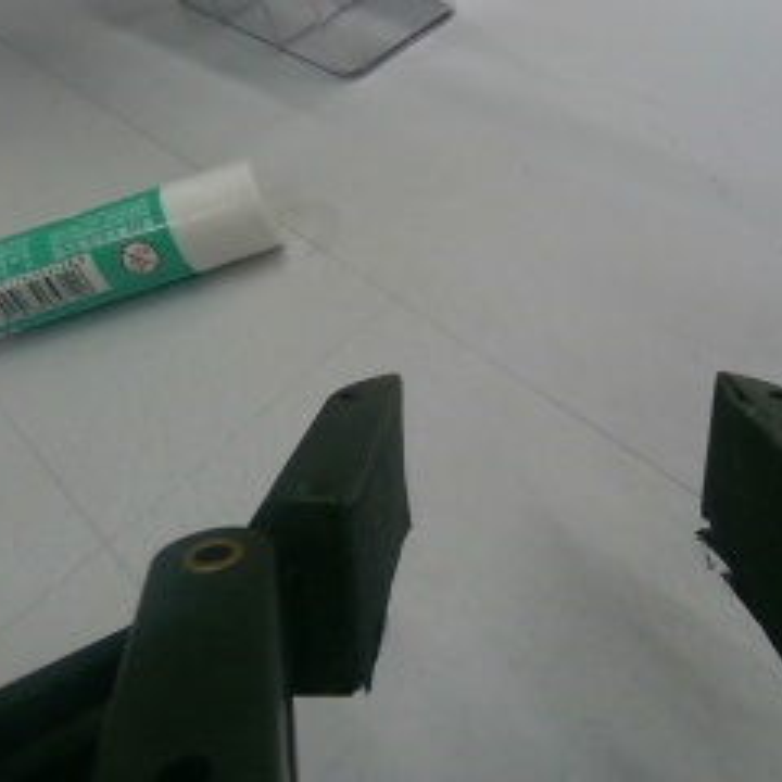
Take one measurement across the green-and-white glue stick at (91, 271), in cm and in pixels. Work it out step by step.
Physical size ≈ 2.5 cm
Endpoints: (72, 216), (103, 305)
Apparent size = √((103 - 72)² + (305 - 216)²) = 94 px
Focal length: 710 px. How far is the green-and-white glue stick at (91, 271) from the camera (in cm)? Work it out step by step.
Distance from the camera = focal length × physical size / apparent size = 710 × 2.5 / 94 = 18.9 cm
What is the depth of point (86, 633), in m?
0.150
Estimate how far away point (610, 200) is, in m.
0.205
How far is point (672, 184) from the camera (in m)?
0.206
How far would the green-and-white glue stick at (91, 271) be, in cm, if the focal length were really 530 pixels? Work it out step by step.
Distance from the camera = focal length × physical size / apparent size = 530 × 2.5 / 94 = 14.1 cm
